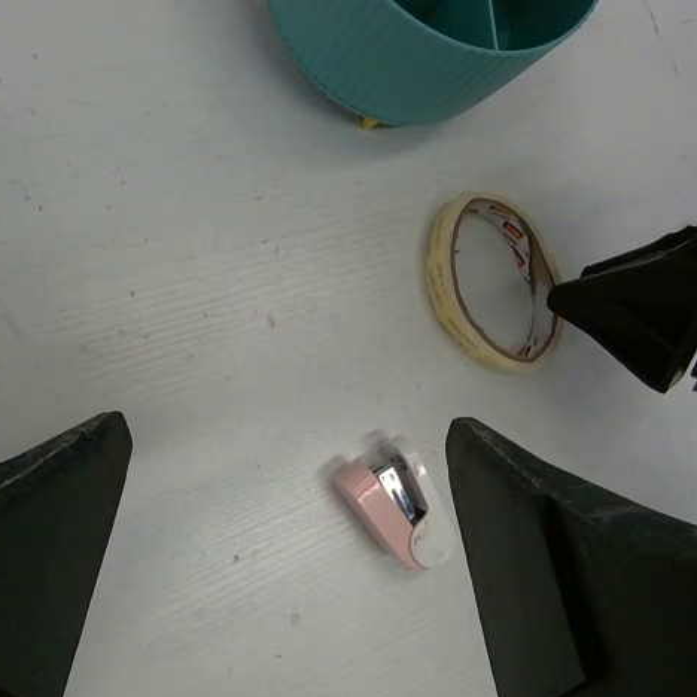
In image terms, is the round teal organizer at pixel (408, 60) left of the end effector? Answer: no
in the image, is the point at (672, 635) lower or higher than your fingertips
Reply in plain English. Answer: The point at (672, 635) is lower in the image.
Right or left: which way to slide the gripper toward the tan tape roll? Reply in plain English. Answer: Relative to the gripper, the tan tape roll is on the right.
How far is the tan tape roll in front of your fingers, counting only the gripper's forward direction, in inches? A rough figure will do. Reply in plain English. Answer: Moving straight along its axis, the tool tip reaches the level of the tan tape roll after 7 in.
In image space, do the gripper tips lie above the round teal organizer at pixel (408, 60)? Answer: No.
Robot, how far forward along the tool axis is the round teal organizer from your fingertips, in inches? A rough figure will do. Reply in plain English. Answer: The forward distance from the fingertips along the approach axis to the round teal organizer is 7 in.
